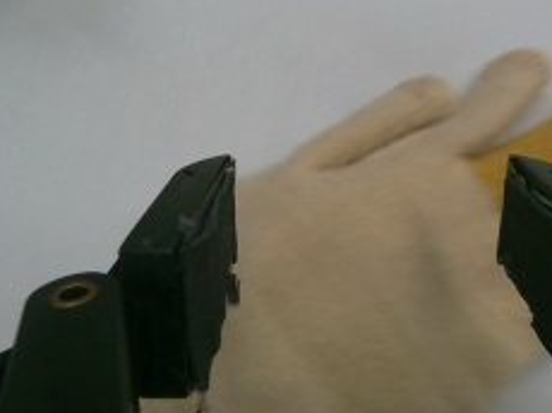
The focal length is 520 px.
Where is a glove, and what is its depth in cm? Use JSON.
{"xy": [380, 337], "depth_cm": 12.2}
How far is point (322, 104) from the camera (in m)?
0.186
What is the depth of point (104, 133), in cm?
18.6
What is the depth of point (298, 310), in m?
0.127
